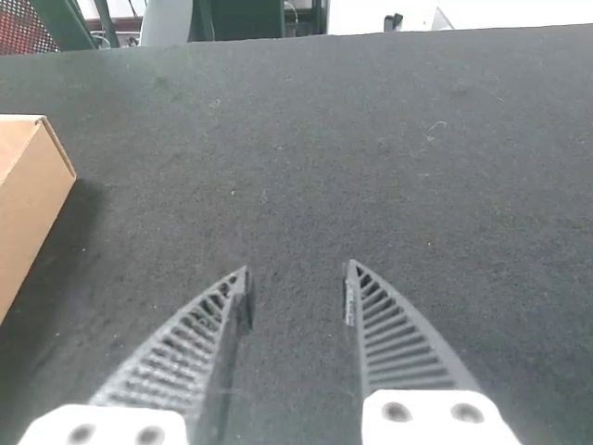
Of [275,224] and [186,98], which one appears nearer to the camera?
[275,224]

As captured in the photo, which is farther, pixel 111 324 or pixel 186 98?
pixel 186 98

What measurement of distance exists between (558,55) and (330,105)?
230 mm

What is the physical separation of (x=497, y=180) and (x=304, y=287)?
15.5cm

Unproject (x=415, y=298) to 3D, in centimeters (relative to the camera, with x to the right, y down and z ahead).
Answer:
(6.6, 4.3, 22.2)

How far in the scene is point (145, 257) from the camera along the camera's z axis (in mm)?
245

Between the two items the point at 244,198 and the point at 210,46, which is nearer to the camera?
the point at 244,198

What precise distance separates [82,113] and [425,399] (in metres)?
0.352

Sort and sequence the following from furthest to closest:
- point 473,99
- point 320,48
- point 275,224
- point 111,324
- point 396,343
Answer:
point 320,48 > point 473,99 > point 275,224 > point 111,324 > point 396,343

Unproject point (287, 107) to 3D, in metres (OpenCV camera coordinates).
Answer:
(-0.002, -0.091, 0.347)

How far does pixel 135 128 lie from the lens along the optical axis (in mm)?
332

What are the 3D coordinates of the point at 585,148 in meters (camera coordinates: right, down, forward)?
(0.211, -0.049, 0.300)

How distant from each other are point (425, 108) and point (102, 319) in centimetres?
27.9

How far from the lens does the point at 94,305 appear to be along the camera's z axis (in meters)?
0.224

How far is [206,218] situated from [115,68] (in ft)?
0.734

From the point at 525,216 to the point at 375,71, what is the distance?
0.191 m

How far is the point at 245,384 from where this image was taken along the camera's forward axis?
19.4 cm

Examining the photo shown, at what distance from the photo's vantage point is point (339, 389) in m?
0.192

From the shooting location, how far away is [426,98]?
1.145 feet

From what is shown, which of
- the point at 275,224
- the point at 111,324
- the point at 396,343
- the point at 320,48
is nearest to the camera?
the point at 396,343

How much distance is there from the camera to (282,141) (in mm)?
317

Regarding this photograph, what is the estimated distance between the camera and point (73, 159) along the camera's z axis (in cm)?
30.8

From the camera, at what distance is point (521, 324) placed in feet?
0.691
